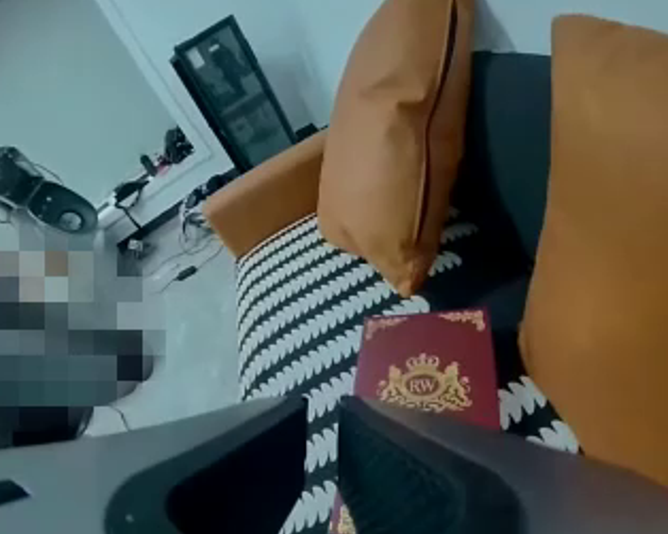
What is the depth value of the spot at (547,75)? Tell me briefly. -> Around 321mm.
From the camera's viewpoint, is the book seen at (426,366) closer in than the spot at (88,77)? -> Yes
how far away is the spot at (318,260) from the camera in this shot
Answer in a sentence. -> The depth is 695mm.
Please tell me the depth of the spot at (215,428) as seen from the camera. Tell me briefly. -> 77mm from the camera.
For the spot at (615,286) and the spot at (383,386), which is farther from the camera? Tell me briefly. -> Looks like the spot at (383,386).
What's the camera's distance to the spot at (341,352)? Answer in a sentence. -> The camera is 503mm from the spot at (341,352).
